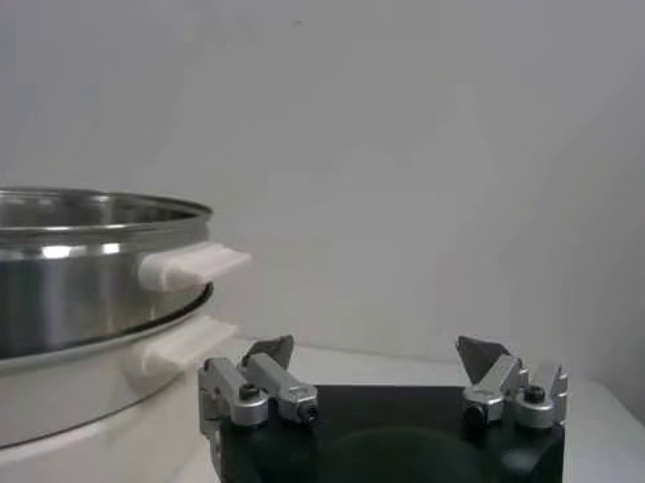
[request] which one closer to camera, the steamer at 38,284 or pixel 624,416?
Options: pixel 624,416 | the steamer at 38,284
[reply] the steamer at 38,284
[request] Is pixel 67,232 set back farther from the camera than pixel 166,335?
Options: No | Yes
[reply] No
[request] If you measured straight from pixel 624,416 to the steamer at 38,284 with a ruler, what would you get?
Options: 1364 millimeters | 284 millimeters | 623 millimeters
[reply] 623 millimeters
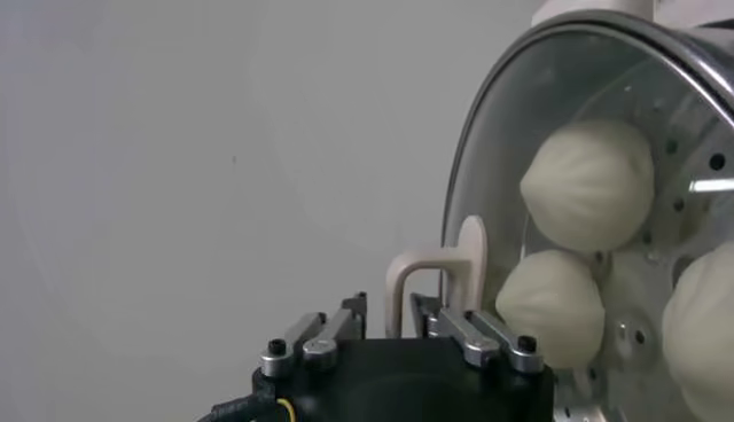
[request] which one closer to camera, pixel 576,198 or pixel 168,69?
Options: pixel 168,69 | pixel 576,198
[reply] pixel 576,198
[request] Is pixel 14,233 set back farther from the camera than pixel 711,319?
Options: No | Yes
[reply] Yes
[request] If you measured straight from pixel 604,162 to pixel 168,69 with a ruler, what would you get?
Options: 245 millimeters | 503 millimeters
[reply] 503 millimeters
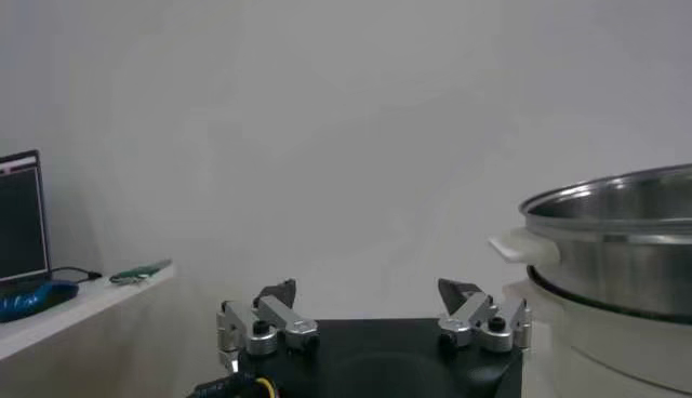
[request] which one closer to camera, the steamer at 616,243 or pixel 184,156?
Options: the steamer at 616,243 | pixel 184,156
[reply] the steamer at 616,243
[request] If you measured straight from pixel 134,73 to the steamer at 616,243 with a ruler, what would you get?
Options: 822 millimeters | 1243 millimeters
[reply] 822 millimeters
